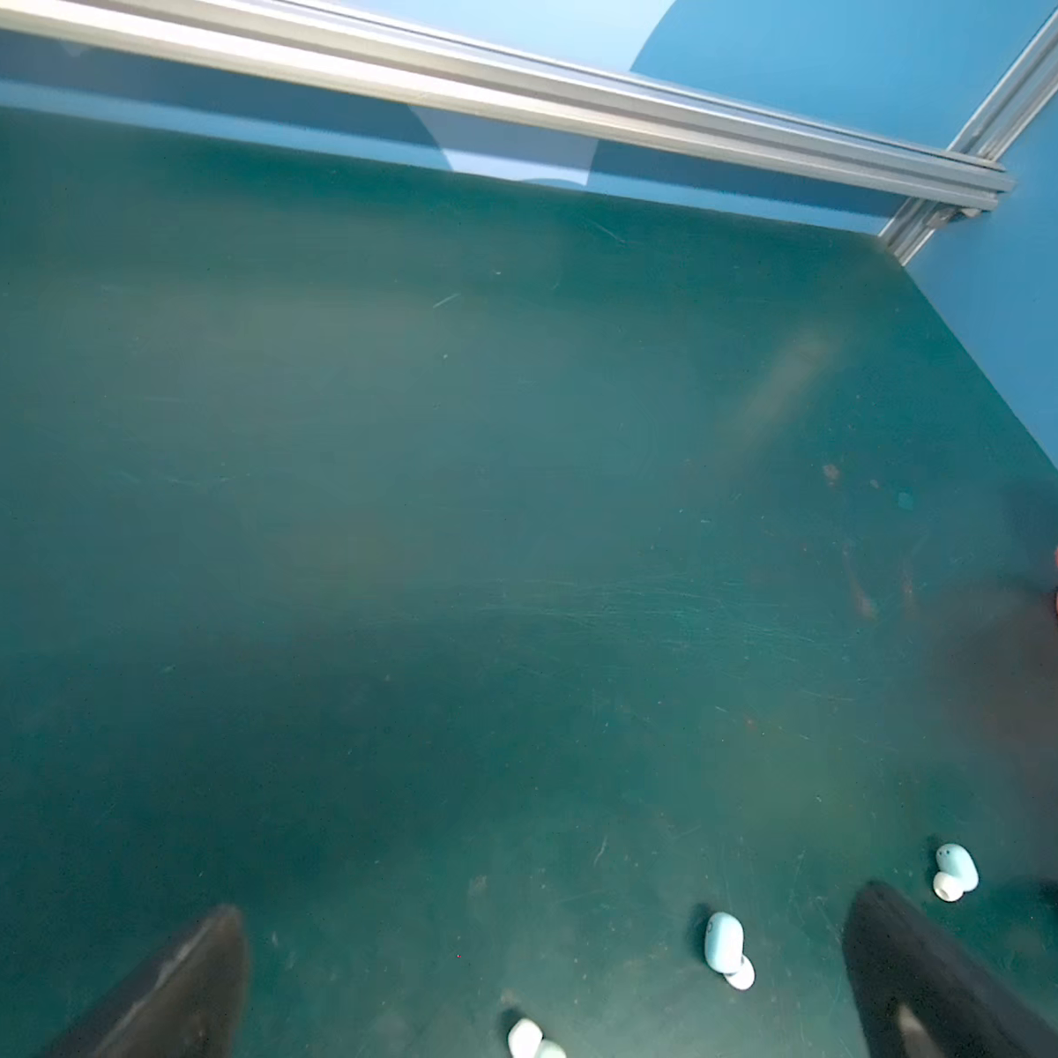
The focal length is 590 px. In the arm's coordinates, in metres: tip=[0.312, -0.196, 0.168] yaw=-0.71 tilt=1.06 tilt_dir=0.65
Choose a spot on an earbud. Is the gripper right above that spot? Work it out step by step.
Earbud: pixel (725, 949)
Spot straight below the gripper: (393, 942)
Error right in the image: about 0.139 m
Error up in the image: about -0.002 m
Image right, in the arm's axes = (cos(yaw), sin(yaw)) = (cos(-0.71), sin(-0.71)) = (0.758, -0.652)
Image up, in the arm's axes = (-sin(yaw), cos(yaw)) = (0.652, 0.758)
Move = error right * image right + error up * image up = 0.139 * (0.758, -0.652) + (-0.002) * (0.652, 0.758) = (0.104, -0.092) m
Target = tip + move = (0.312, -0.196) + (0.104, -0.092) = (0.416, -0.288) m
Length of the move = sqrt(0.104^2 + (-0.092)^2) = 0.139 m
Lined up (within 0.02 m)? 0.139 >= 0.02, so no
